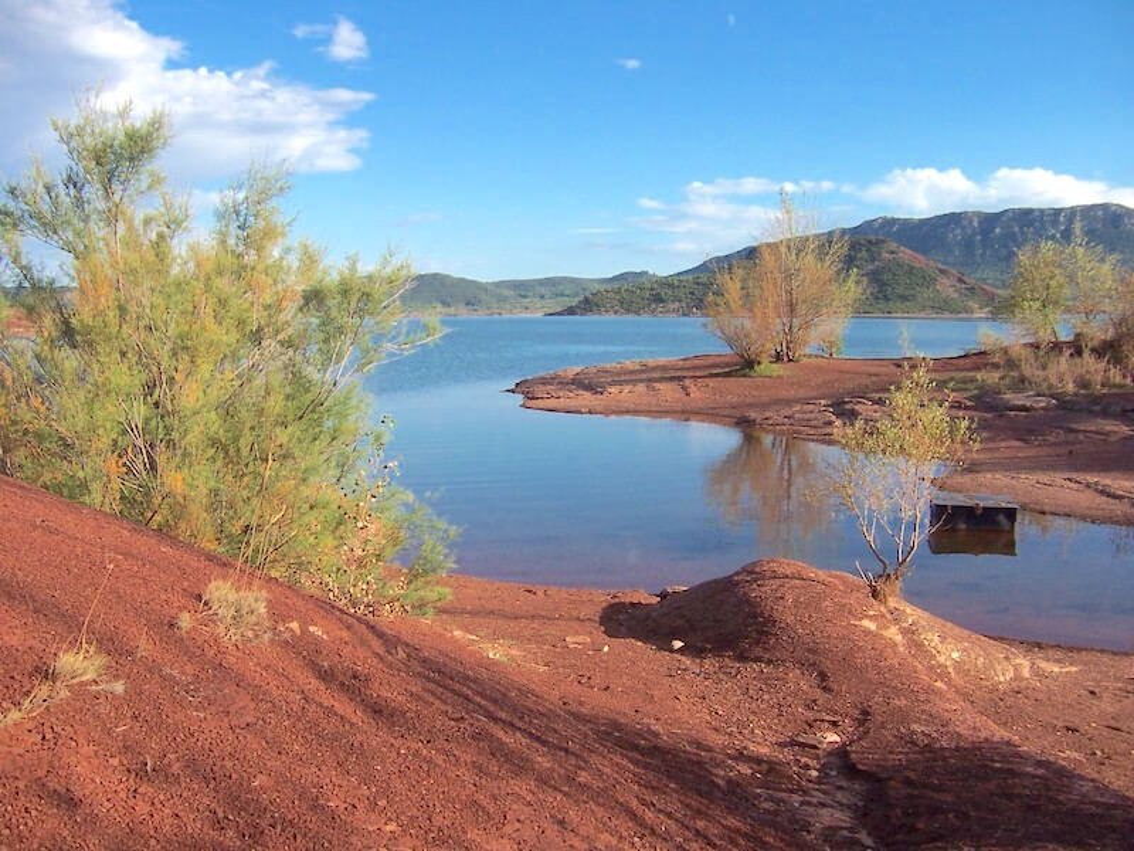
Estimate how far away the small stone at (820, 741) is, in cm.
752.0
